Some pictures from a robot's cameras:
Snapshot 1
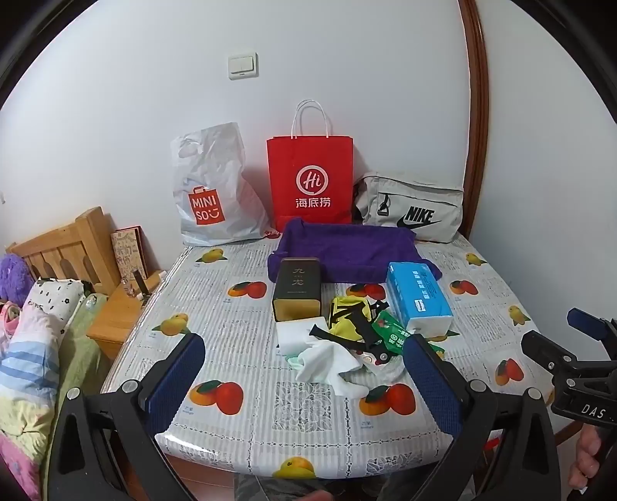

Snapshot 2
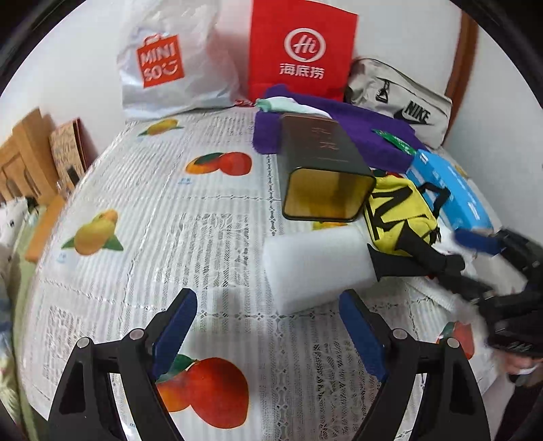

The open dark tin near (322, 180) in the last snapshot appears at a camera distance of 0.162 meters.
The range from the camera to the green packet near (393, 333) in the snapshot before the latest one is 0.330 meters.
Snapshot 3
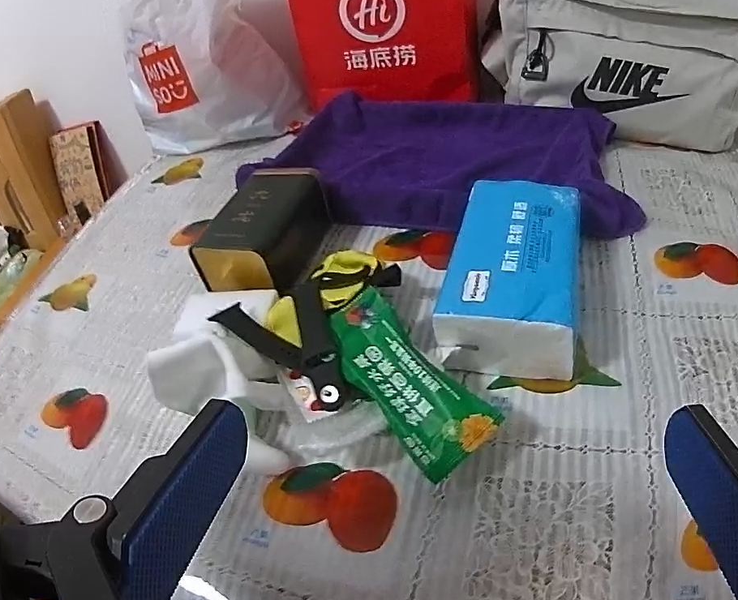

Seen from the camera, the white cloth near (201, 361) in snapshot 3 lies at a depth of 0.305 meters.
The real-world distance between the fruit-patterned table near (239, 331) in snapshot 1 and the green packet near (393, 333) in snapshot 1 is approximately 0.258 meters.
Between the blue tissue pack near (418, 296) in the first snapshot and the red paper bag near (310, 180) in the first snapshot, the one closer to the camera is the blue tissue pack.
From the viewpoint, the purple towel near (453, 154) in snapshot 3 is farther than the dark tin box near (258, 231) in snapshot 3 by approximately 0.149 meters.
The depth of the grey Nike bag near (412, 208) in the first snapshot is 0.609 meters.
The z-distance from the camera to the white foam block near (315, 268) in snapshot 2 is 0.135 meters.
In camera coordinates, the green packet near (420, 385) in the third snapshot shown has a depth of 0.283 meters.
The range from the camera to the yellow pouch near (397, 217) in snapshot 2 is 0.178 meters.
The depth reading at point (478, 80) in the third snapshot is 0.609 meters.
